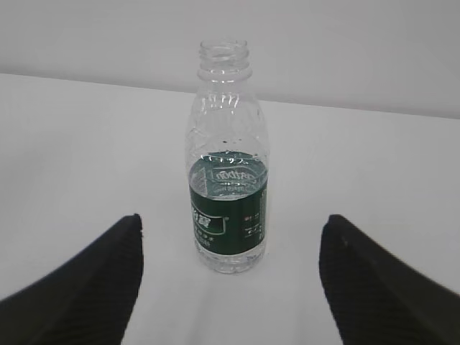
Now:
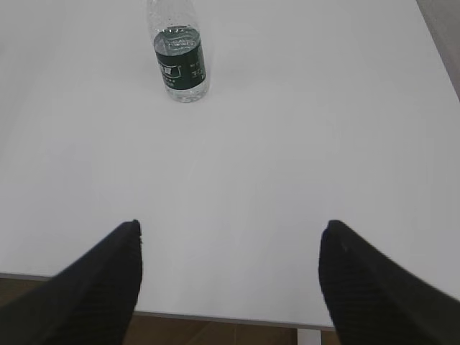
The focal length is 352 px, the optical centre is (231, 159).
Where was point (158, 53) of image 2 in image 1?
[194, 192]
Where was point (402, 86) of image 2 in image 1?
out of view
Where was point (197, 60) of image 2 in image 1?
[257, 210]
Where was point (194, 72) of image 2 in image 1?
[248, 230]
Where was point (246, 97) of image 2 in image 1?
hidden
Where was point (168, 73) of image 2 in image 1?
[204, 225]
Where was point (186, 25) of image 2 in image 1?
[250, 154]
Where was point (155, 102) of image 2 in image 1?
[174, 266]
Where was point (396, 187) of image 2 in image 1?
out of view
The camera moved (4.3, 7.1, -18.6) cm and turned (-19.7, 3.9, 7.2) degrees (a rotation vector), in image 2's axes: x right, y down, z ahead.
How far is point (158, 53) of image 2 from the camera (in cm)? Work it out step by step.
Same point in image 1: (194, 192)
Lens distortion: small
With the camera's turn undone = (194, 192) rotated by (19.7, -3.9, -7.2) degrees = (165, 75)
Disparity in y = 75 − 53 = 22 px
Pixels from centre = 75 − 159 = -84 px
Depth = (focal length × move down − pixels from centre × move ahead) ÷ disparity = (352 × 7.1 − (-84) × (-18.6)) ÷ 22 = (2499.2 − 1562.4) ÷ 22 = 936.8 ÷ 22 = 42.6 cm
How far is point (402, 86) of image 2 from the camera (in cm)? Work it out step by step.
Same point in image 1: out of view, so can't triangulate
Estimated depth ≈ 48.4 cm
